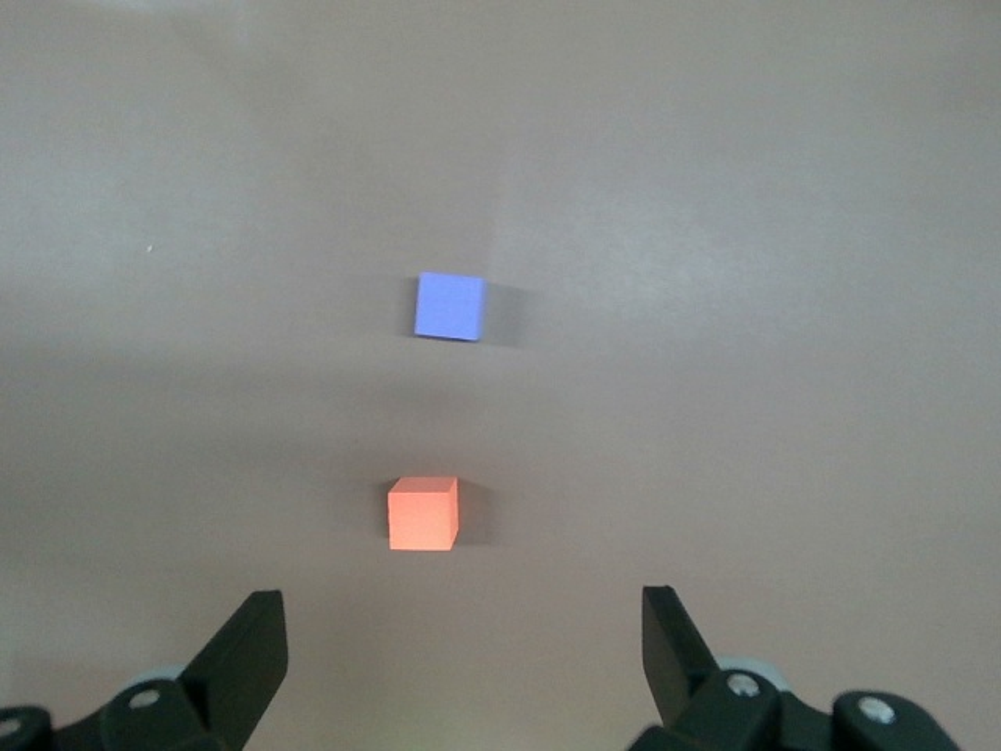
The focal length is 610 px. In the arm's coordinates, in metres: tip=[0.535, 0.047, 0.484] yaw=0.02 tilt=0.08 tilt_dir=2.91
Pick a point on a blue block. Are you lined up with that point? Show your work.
Blue block: at (449, 301)
Going straight down, the gripper lands at: (525, 389)
Error right in the image ≈ -0.069 m
Error up in the image ≈ 0.093 m
Image right, in the arm's axes = (cos(yaw), sin(yaw)) = (cos(0.02), sin(0.02)) = (1.000, 0.020)
Image up, in the arm's axes = (-sin(yaw), cos(yaw)) = (-0.020, 1.000)
Move = error right · image right + error up · image up = -0.069 · (1.000, 0.020) + 0.093 · (-0.020, 1.000) = (-0.071, 0.092) m
Target = tip + move = (0.535, 0.047) + (-0.071, 0.092) = (0.464, 0.139) m
Length of the move = √((-0.071)² + 0.092²) = 0.116 m
Lined up (within 0.02 m)? 0.116 ≥ 0.02, so no
